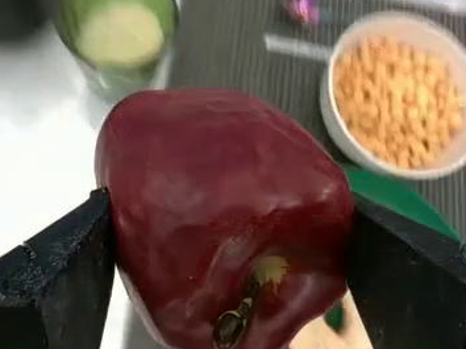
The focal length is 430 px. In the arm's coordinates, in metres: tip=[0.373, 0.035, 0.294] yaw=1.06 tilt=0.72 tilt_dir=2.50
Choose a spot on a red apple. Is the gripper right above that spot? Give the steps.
Red apple: at (225, 220)
Going straight down, the gripper lands at: (229, 212)
Gap right in the picture ≈ -0.006 m
Gap up in the picture ≈ -0.007 m
Picture right, in the arm's axes = (cos(yaw), sin(yaw)) = (cos(1.06), sin(1.06)) = (0.489, 0.872)
Picture up, in the arm's axes = (-sin(yaw), cos(yaw)) = (-0.872, 0.489)
Move = gap right × picture right + gap up × picture up = -0.006 × (0.489, 0.872) + (-0.007) × (-0.872, 0.489) = (0.003, -0.009) m
Goal = tip + move = (0.373, 0.035) + (0.003, -0.009) = (0.376, 0.026) m
Distance to move = √(0.003² + (-0.009)²) = 0.009 m
Lined up (within 0.02 m)? 0.009 < 0.02, so yes
